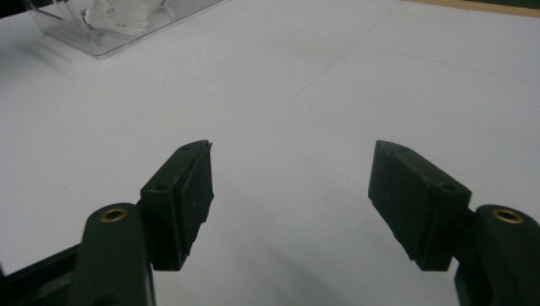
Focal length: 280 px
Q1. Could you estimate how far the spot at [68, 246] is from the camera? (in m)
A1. 0.152m

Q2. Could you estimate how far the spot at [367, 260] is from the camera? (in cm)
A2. 13.6cm

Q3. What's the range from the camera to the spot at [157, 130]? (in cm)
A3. 21.7cm

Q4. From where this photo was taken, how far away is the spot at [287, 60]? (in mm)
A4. 282mm

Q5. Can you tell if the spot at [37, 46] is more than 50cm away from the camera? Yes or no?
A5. no

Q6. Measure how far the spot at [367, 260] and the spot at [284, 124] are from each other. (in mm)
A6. 113mm

